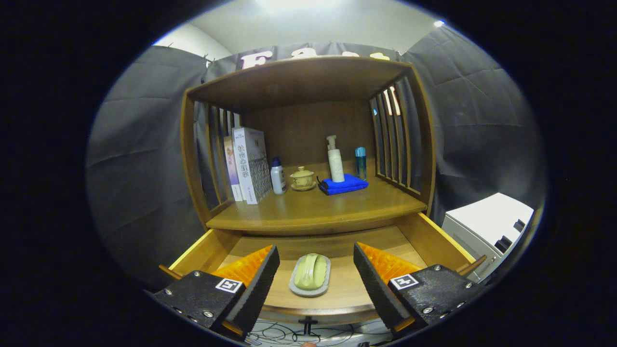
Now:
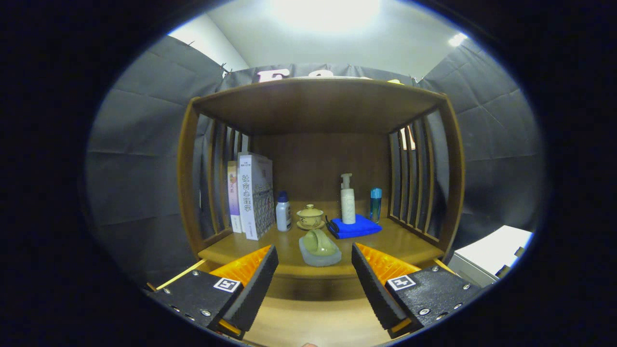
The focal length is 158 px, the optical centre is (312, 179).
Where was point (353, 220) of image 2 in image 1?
[342, 179]
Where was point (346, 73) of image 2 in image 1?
[328, 49]
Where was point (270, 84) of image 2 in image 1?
[253, 69]
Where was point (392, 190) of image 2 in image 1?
[376, 149]
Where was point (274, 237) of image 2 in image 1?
[272, 200]
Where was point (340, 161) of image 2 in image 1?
[325, 125]
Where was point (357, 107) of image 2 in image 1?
[331, 78]
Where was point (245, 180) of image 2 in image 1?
[241, 150]
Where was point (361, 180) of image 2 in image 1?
[347, 141]
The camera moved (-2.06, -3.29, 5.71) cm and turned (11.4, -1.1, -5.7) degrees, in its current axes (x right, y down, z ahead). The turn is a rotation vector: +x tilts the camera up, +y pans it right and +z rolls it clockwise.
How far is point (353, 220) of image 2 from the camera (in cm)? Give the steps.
Same point in image 1: (342, 179)
Lens distortion: too large to triangulate
Estimated depth ≈ 47.0 cm
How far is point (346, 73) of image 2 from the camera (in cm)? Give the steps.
Same point in image 1: (328, 49)
Lens distortion: too large to triangulate
Estimated depth ≈ 100.5 cm
